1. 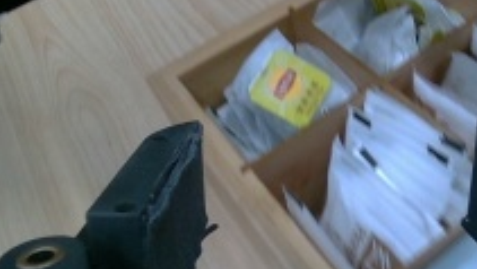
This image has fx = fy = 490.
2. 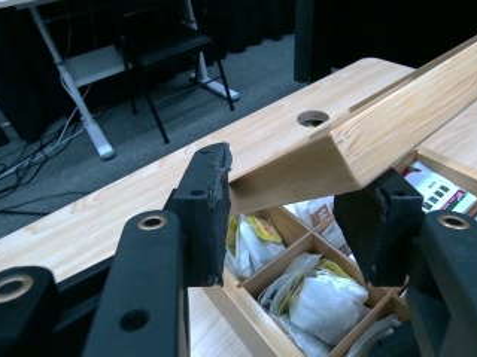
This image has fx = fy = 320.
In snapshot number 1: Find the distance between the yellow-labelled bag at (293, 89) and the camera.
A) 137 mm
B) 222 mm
B) 222 mm
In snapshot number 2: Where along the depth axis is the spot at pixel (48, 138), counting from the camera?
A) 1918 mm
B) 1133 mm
A) 1918 mm
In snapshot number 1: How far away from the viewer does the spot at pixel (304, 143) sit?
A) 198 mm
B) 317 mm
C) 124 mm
A) 198 mm
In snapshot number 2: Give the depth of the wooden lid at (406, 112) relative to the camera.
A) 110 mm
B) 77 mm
B) 77 mm
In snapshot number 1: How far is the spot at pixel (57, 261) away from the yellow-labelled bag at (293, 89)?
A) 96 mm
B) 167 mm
B) 167 mm
